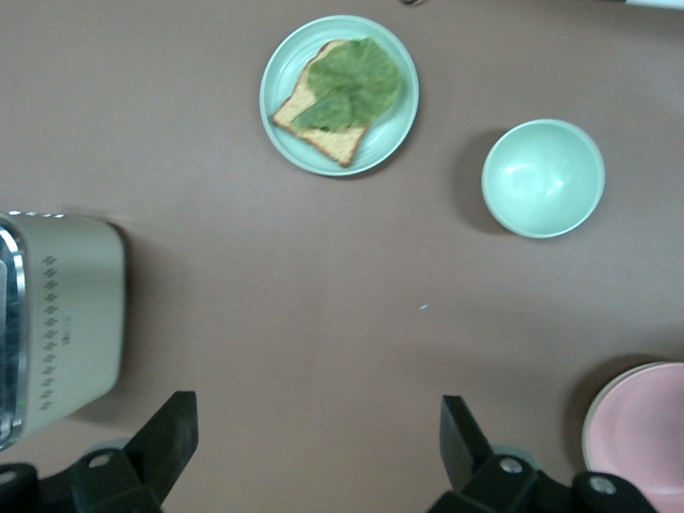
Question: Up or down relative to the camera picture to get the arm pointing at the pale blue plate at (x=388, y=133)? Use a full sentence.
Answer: Going by the hand-eye camera, the hand must shift toward the pale blue plate at (x=388, y=133) up.

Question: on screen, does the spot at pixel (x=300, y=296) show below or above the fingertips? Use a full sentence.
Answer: In the picture, the spot at pixel (x=300, y=296) is above the fingertips.

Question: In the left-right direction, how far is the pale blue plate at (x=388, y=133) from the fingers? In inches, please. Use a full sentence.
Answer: The left/right displacement of the pale blue plate at (x=388, y=133) relative to the tool tip is 2.6 inches to the right.

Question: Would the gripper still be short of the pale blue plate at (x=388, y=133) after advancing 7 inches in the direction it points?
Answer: yes

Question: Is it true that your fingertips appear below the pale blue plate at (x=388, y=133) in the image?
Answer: Yes.

